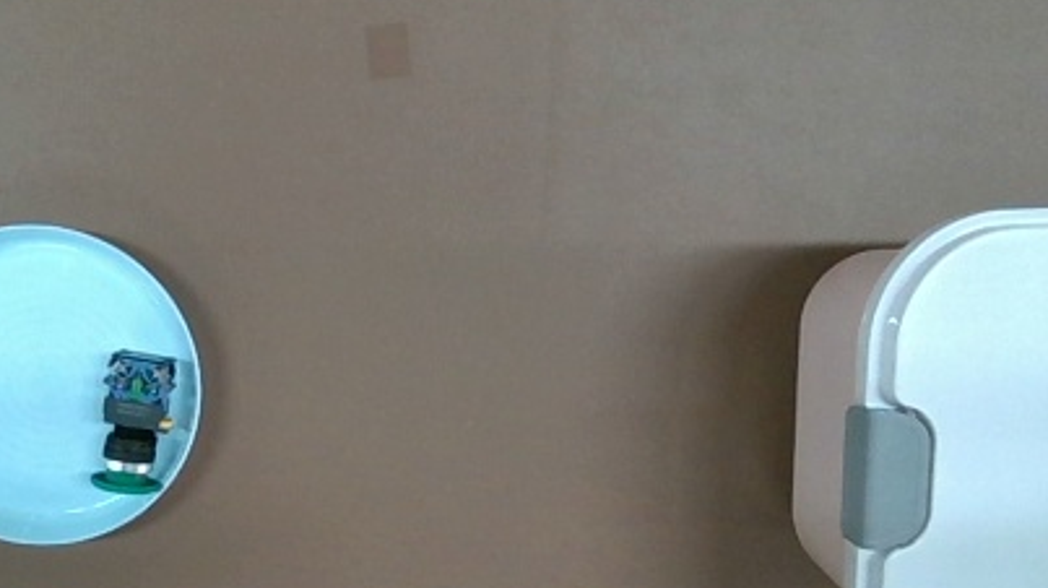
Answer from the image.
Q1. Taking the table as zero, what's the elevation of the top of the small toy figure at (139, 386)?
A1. 2.7 cm

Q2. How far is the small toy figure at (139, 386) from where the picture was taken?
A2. 56.1 cm

